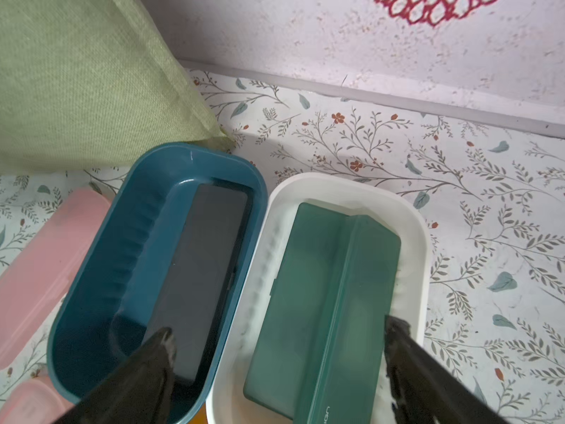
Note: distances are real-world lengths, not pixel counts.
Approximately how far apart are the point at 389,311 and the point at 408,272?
43 millimetres

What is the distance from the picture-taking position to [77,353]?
0.23 metres

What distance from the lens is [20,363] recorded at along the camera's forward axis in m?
0.28

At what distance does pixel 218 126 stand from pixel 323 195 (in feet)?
0.54

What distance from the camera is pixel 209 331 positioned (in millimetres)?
250

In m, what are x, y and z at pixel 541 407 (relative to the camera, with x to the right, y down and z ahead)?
(0.256, 0.181, 0.241)

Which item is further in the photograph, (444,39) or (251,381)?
(444,39)

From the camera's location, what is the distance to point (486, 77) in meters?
0.33

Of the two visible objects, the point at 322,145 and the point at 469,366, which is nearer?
the point at 469,366

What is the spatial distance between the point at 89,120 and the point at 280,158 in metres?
0.22

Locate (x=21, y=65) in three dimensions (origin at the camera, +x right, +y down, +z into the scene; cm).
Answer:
(-20.6, -10.7, 18.2)

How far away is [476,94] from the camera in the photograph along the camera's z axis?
1.164ft

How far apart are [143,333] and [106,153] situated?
0.674 feet

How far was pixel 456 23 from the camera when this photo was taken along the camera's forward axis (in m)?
0.29

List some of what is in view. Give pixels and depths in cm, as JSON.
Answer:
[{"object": "white bin", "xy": [417, 234], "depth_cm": 23.9}]

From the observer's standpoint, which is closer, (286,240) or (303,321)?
(303,321)

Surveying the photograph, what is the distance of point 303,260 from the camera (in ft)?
0.87

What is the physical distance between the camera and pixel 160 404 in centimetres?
8.2
